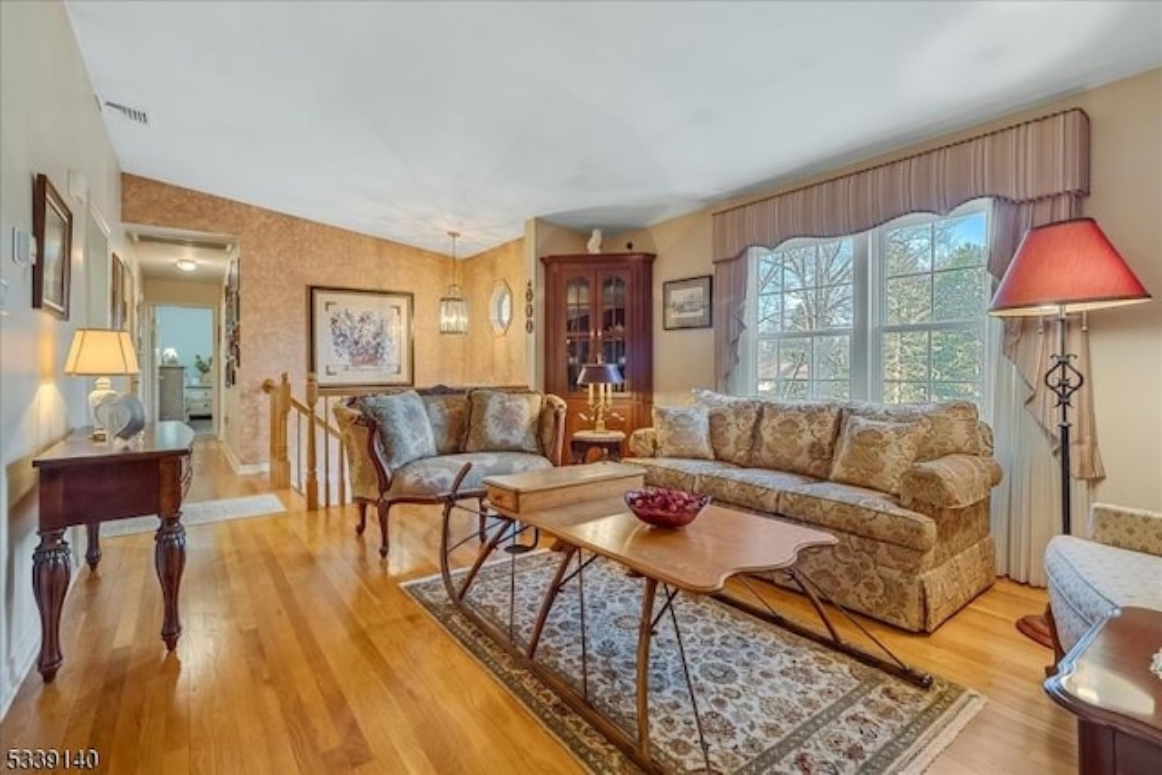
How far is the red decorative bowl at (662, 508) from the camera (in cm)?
193.5
